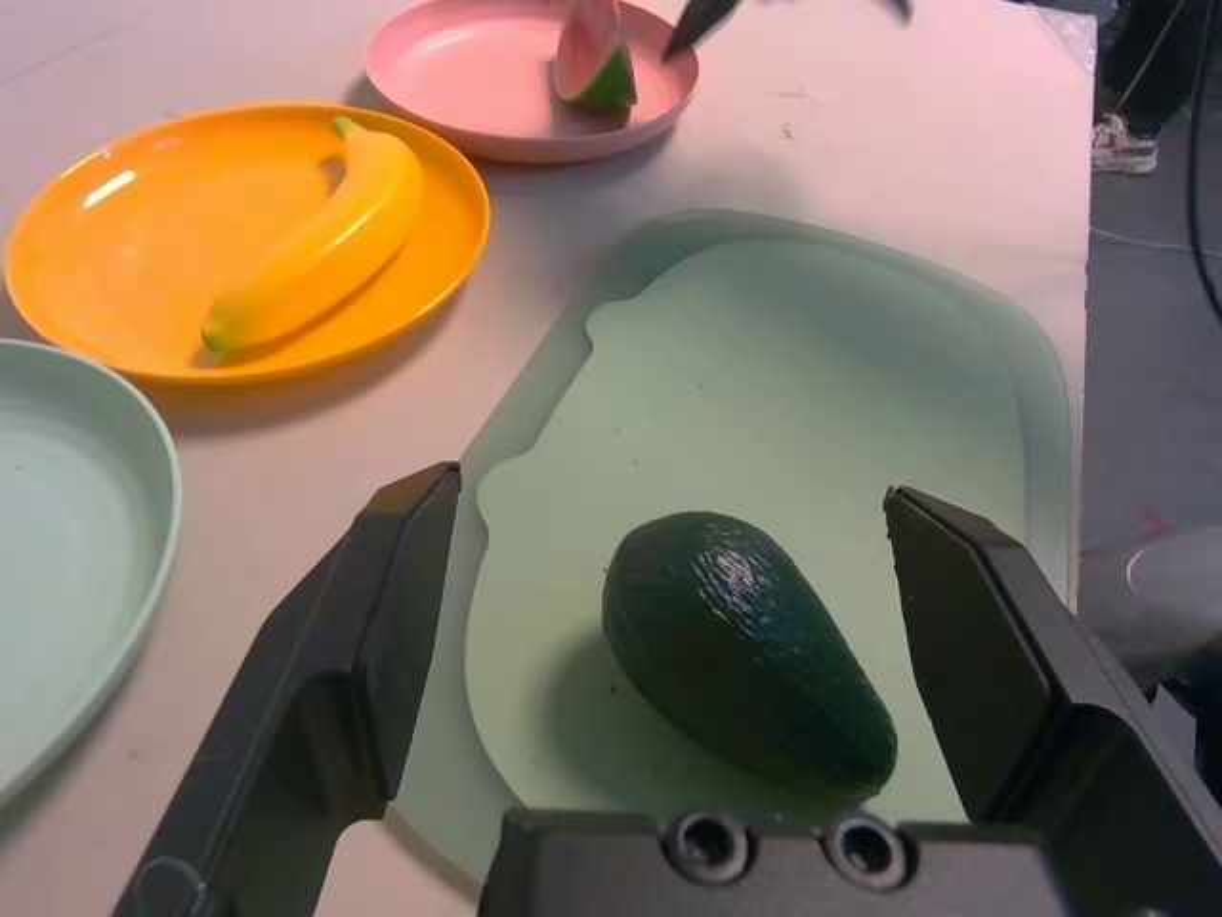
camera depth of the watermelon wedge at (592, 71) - 0.395 meters
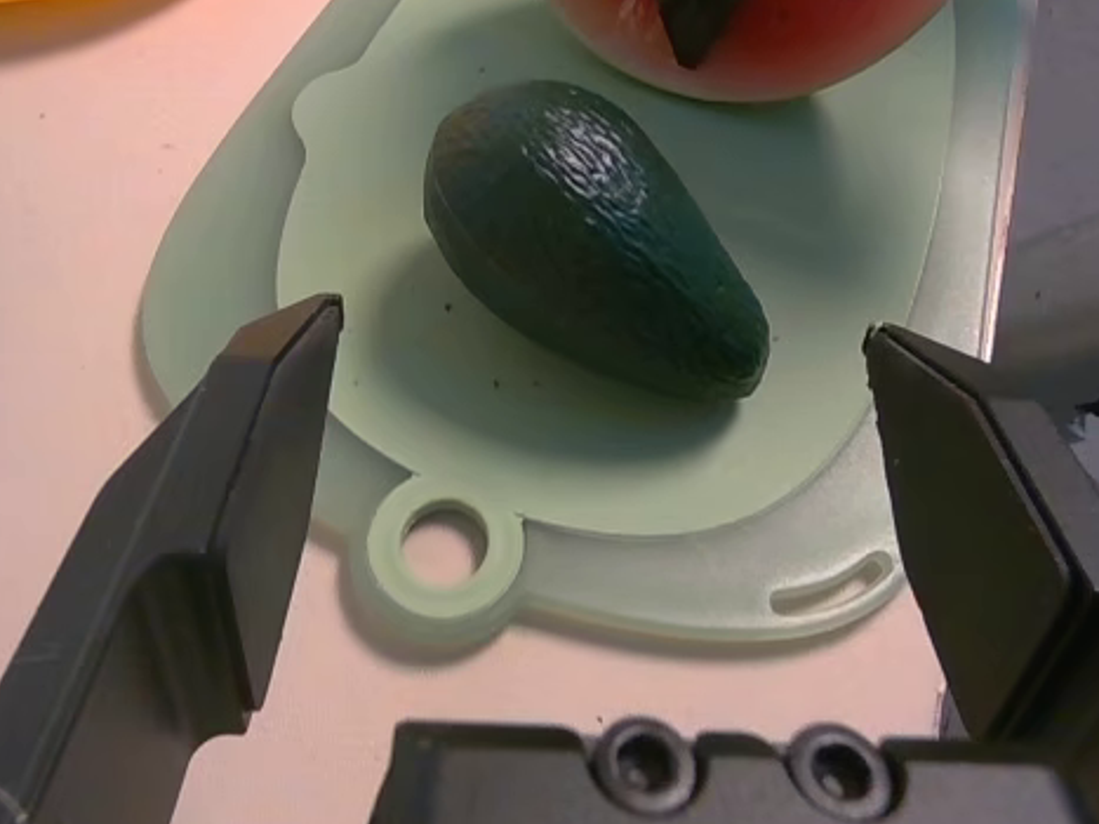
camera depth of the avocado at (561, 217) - 0.178 meters
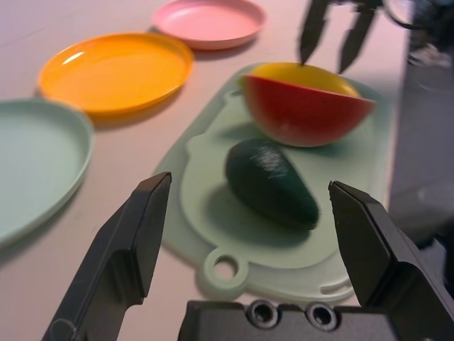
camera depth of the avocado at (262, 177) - 0.195 meters
